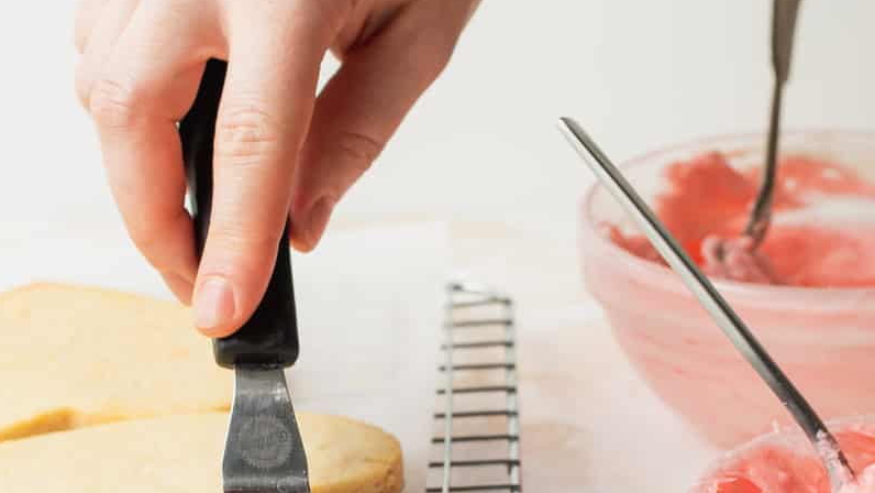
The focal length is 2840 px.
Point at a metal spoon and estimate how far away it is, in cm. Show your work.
Position in the image: (713, 304)
Edges: (563, 117), (852, 478)
Size in the image = √((852 − 563)² + (478 − 117)²) = 462 px
Physical size ≈ 12.4 cm
Distance = focal length × physical size / size in the image = 2840 × 12.4 / 462 = 76.2 cm
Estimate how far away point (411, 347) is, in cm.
95.5
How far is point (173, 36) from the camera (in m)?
0.761
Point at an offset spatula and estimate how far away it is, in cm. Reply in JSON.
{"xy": [274, 472], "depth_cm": 77.6}
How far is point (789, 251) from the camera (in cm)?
94.2
